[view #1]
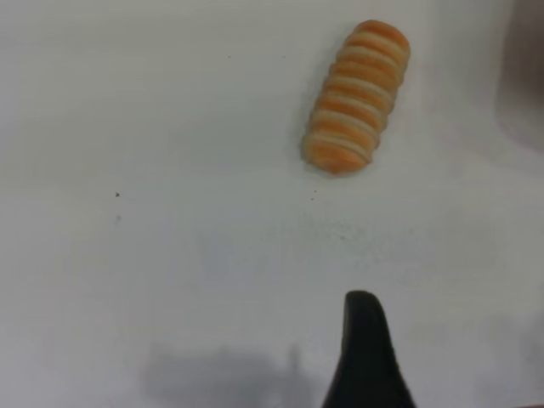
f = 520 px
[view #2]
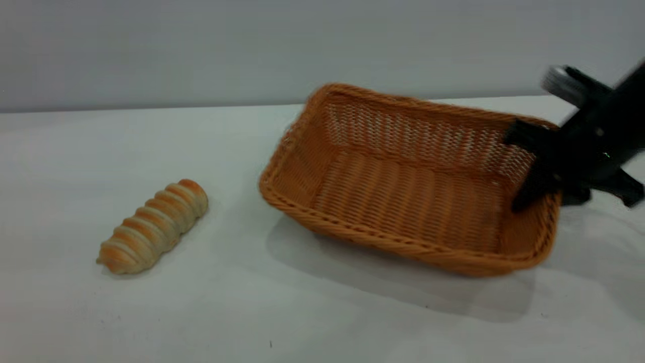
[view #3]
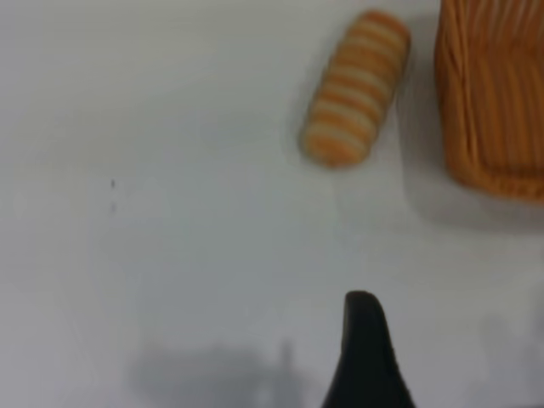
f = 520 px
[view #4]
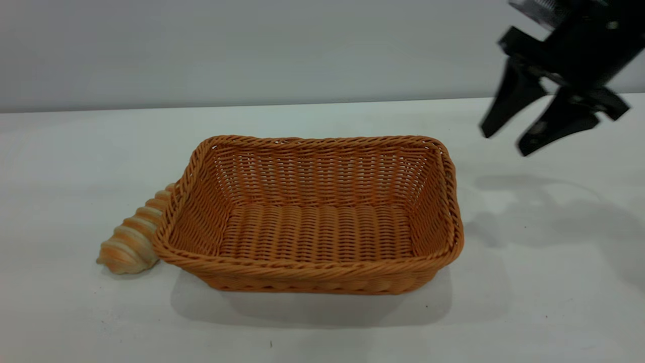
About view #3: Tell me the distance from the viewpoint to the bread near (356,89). Depth: 0.441 m.
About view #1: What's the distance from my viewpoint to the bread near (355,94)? Depth: 0.447 m.
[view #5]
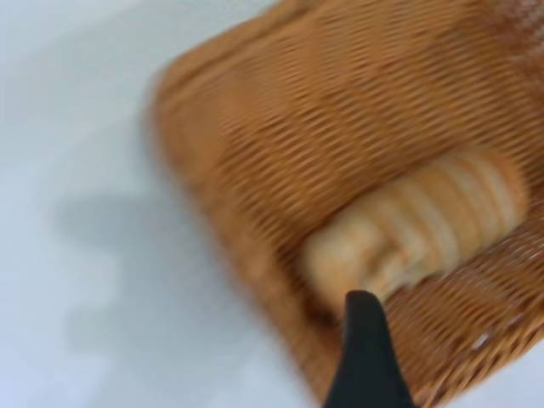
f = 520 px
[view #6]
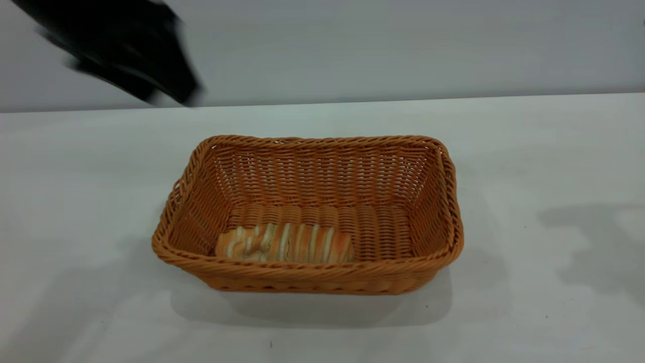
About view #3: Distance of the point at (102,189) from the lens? It's about 0.442 m away.
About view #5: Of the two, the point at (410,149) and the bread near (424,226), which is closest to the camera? The bread near (424,226) is closer.
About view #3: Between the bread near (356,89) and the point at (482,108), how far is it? Estimated: 0.130 m.
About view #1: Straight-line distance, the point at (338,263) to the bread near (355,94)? That's roughly 0.146 m.
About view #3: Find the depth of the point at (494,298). The point at (494,298) sits about 0.446 m away.
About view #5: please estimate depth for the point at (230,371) Around 0.326 m.
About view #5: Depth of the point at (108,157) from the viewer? Maybe 0.314 m.
